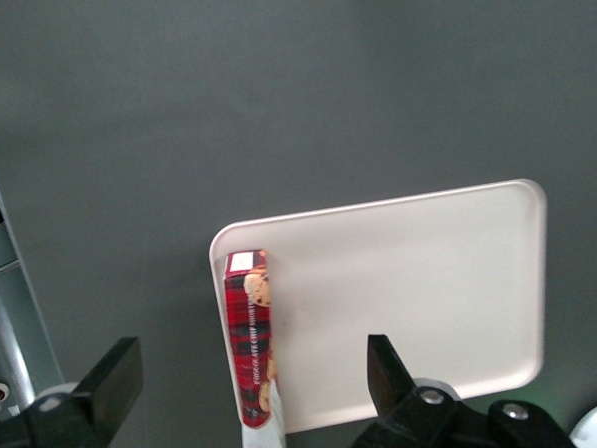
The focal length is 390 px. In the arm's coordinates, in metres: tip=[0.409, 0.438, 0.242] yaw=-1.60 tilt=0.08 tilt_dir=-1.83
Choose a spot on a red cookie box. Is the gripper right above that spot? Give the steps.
Red cookie box: at (249, 334)
Where the gripper would land: (247, 219)
Offset right in the image ≈ -0.001 m
Offset up in the image ≈ -0.089 m
Image right, in the arm's axes = (cos(yaw), sin(yaw)) = (cos(-1.60), sin(-1.60)) = (-0.029, -1.000)
Image up, in the arm's axes = (-sin(yaw), cos(yaw)) = (1.000, -0.029)
Move = offset right × image right + offset up × image up = -0.001 × (-0.029, -1.000) + (-0.089) × (1.000, -0.029) = (-0.089, 0.004) m
Goal = tip + move = (0.409, 0.438) + (-0.089, 0.004) = (0.320, 0.442) m
Distance to move = √((-0.089)² + 0.004²) = 0.089 m
Lined up (within 0.02 m)? 0.089 ≥ 0.02, so no
